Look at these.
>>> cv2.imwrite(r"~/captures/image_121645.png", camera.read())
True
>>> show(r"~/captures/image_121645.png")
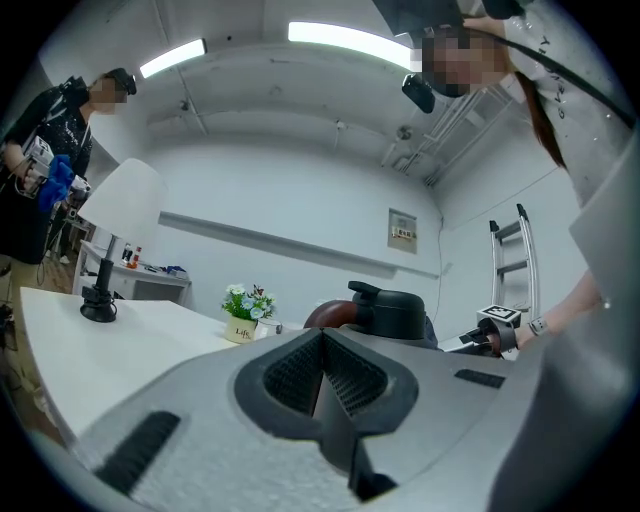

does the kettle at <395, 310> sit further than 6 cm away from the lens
Yes.

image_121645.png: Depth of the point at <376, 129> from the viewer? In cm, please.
170 cm.

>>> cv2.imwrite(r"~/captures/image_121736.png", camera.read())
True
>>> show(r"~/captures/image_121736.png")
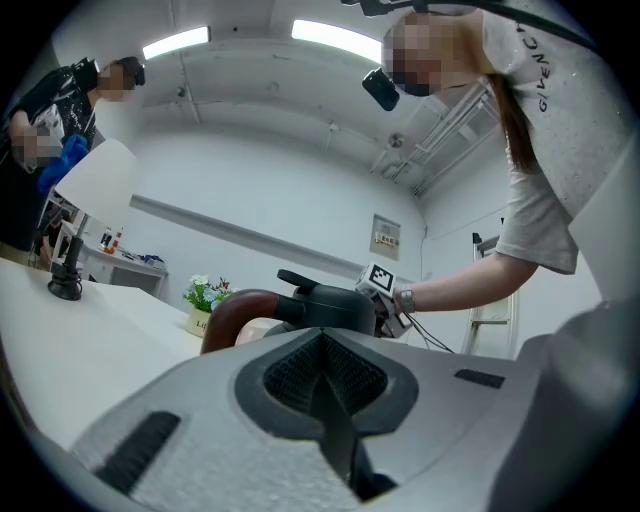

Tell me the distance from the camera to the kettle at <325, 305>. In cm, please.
12 cm.

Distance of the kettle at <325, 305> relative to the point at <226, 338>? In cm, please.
8 cm.

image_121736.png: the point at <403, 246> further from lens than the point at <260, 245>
Yes.

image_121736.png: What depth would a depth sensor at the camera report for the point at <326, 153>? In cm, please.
207 cm.

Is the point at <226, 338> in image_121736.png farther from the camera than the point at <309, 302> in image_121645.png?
No.

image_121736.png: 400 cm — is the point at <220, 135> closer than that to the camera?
Yes.

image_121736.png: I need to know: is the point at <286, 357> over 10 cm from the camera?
No.

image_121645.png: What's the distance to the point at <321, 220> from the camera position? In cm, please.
175 cm.

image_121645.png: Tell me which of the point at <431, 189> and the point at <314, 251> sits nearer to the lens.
The point at <314, 251>.

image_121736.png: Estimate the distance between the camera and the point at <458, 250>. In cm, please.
149 cm.

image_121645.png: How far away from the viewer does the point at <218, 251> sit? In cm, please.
161 cm.

